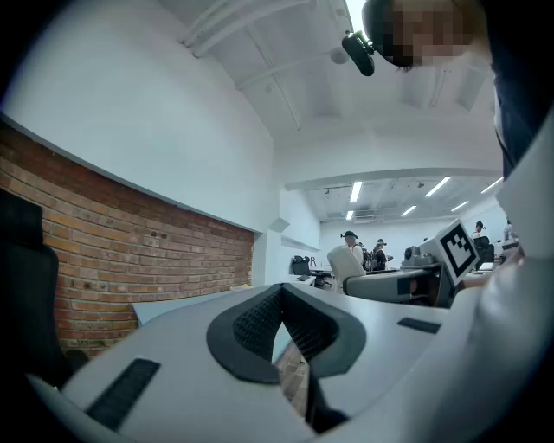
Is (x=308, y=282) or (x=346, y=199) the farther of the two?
(x=346, y=199)

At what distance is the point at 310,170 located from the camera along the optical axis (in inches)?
67.05

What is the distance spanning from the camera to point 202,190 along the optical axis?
0.881m

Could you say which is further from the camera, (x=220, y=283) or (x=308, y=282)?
(x=308, y=282)

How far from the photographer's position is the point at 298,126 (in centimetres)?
187.5

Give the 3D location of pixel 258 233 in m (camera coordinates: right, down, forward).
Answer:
(-0.255, 0.165, 1.620)

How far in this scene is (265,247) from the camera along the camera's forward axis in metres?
1.577

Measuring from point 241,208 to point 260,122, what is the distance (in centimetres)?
146.5

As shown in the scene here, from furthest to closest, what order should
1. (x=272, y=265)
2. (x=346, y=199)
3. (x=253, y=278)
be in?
(x=346, y=199), (x=272, y=265), (x=253, y=278)

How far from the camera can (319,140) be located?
1.767 metres

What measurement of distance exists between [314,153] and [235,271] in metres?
1.861

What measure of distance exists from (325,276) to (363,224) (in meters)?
3.274

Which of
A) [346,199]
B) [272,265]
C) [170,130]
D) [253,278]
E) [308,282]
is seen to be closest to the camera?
[170,130]

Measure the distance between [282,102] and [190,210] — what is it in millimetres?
1850

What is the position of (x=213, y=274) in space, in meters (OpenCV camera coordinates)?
(-0.589, 0.494, 1.056)

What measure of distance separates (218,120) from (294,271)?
2860mm

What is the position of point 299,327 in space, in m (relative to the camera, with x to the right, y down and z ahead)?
(0.016, 0.079, 0.080)

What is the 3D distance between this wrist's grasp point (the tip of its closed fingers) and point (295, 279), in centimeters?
213.9

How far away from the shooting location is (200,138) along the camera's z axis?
2.772 feet

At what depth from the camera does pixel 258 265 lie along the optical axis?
5.049ft

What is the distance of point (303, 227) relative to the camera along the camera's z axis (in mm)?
3381

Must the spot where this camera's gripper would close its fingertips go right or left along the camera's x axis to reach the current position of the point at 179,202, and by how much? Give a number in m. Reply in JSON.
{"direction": "left", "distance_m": 0.653}

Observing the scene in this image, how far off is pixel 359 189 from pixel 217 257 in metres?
3.547

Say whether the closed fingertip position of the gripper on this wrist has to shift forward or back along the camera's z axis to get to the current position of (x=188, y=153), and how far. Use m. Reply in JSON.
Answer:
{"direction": "forward", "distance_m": 0.653}

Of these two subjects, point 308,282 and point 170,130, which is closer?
point 170,130

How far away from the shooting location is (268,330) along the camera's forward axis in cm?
8.3

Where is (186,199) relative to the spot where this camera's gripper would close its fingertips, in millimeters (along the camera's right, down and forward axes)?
(-627, -193, 657)
